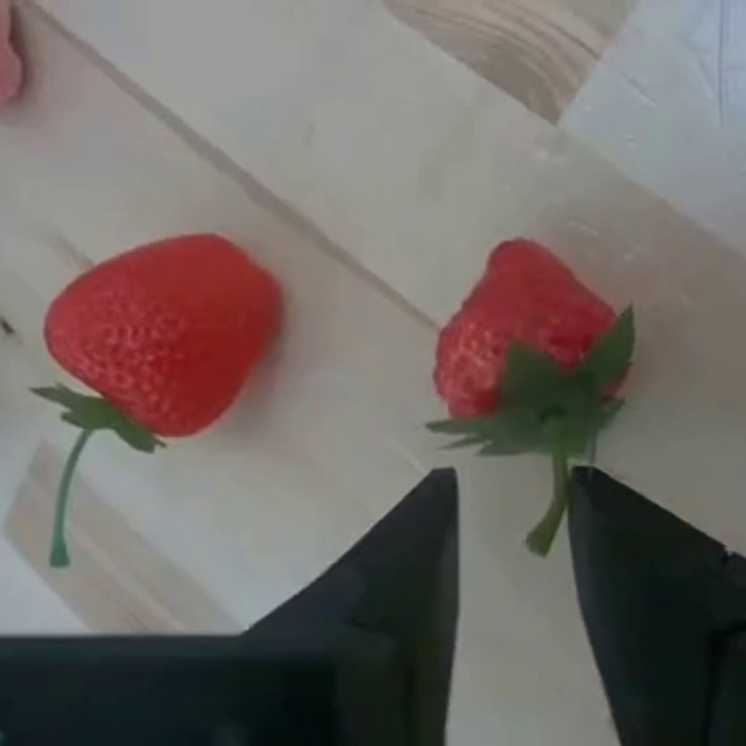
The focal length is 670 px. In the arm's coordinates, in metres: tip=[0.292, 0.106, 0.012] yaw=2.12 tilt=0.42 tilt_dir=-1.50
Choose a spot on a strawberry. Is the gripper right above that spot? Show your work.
Strawberry: at (160, 332)
Where the gripper would land: (545, 455)
Offset right in the image: about -0.068 m
Offset up in the image: about 0.023 m
Image right, in the arm's axes = (cos(yaw), sin(yaw)) = (cos(2.12), sin(2.12)) = (-0.522, 0.853)
Image up, in the arm's axes = (-sin(yaw), cos(yaw)) = (-0.853, -0.522)
Move = offset right * image right + offset up * image up = -0.068 * (-0.522, 0.853) + 0.023 * (-0.853, -0.522) = (0.016, -0.070) m
Target = tip + move = (0.292, 0.106) + (0.016, -0.070) = (0.308, 0.036) m
Distance to move = sqrt(0.016^2 + (-0.070)^2) = 0.072 m
Lined up (within 0.02 m)? 0.072 >= 0.02, so no
